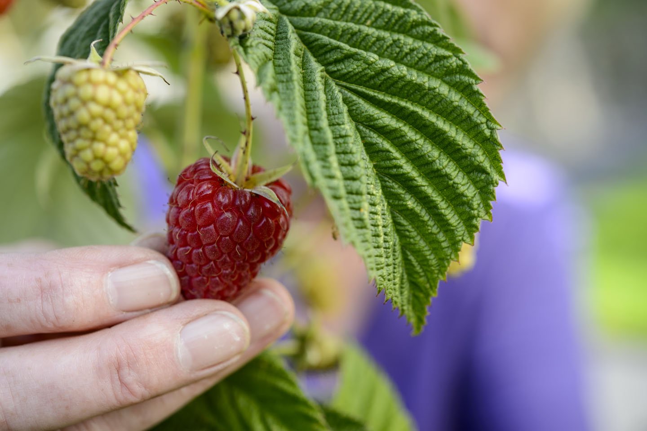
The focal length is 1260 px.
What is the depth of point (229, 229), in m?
0.217
